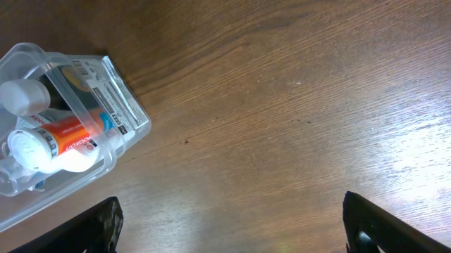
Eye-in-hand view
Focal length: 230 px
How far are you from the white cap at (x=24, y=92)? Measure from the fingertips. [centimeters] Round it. around 20 cm
